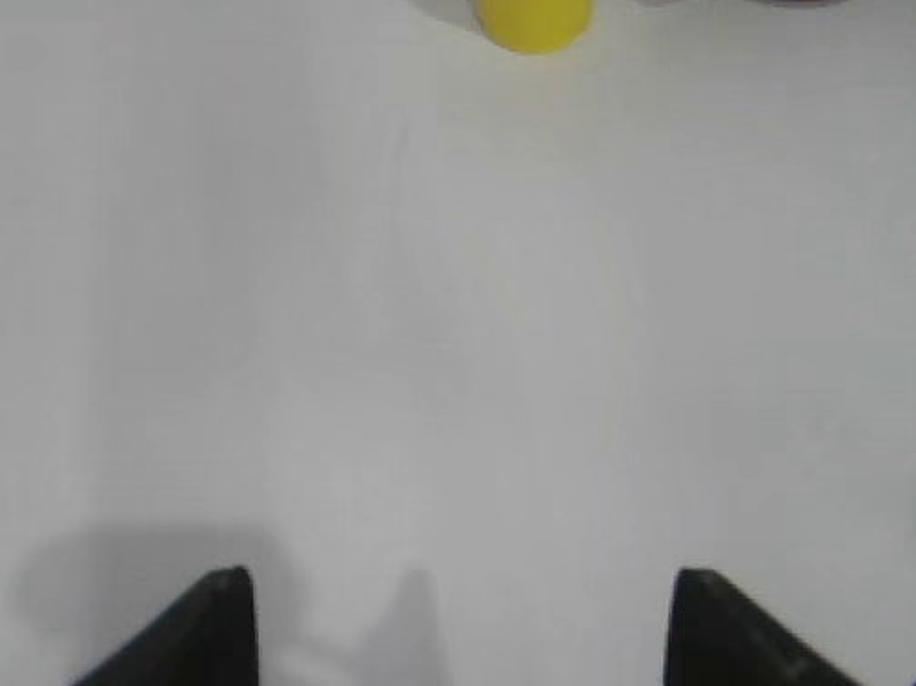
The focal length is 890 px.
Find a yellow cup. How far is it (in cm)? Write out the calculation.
Location: (523, 19)
Opposite edges: (481, 20), (589, 20)
Size in the image = 589 − 481 = 108 px
Actual size ≈ 4.5 cm
Depth = focal length × actual size / size in the image = 890 × 4.5 / 108 = 37.1 cm
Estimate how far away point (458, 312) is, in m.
0.319
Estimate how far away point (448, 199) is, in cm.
34.4
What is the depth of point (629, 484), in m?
0.285
